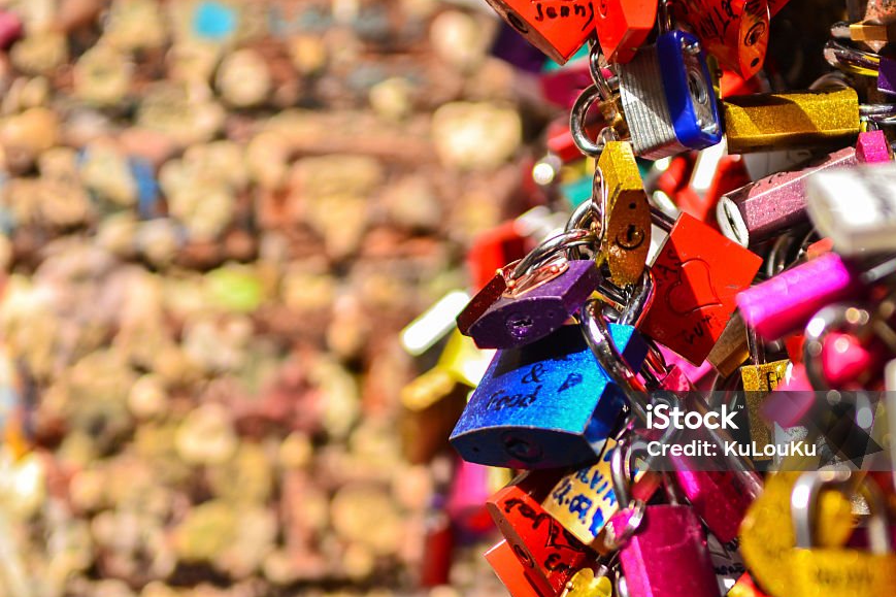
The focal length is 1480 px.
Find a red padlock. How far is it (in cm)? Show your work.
Location: (696, 287)
Edges: (675, 353), (714, 230)
Size in pixels = √((714 - 675)² + (353 - 230)²) = 129 px
Physical size ≈ 3.5 cm
Distance = focal length · physical size / size in pixels = 1480 · 3.5 / 129 = 40.2 cm
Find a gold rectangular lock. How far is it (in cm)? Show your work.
Location: (791, 120)
Edges: (726, 126), (859, 112)
Size in pixels = √((859 - 726)² + (126 - 112)²) = 134 px
Physical size ≈ 3.6 cm
Distance = focal length · physical size / size in pixels = 1480 · 3.6 / 134 = 39.8 cm
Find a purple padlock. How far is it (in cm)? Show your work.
Location: (535, 305)
Edges: (475, 342), (597, 267)
Size in pixels = √((597 - 475)² + (342 - 267)²) = 143 px
Physical size ≈ 3.7 cm
Distance = focal length · physical size / size in pixels = 1480 · 3.7 / 143 = 38.3 cm
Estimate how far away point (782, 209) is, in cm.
39.3
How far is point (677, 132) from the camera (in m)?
0.391
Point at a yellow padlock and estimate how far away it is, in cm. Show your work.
Location: (622, 213)
Edges: (617, 140), (628, 284)
Size in pixels = √((628 - 617)² + (284 - 140)²) = 144 px
Physical size ≈ 3.9 cm
Distance = focal length · physical size / size in pixels = 1480 · 3.9 / 144 = 40.1 cm
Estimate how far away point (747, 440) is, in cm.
38.8
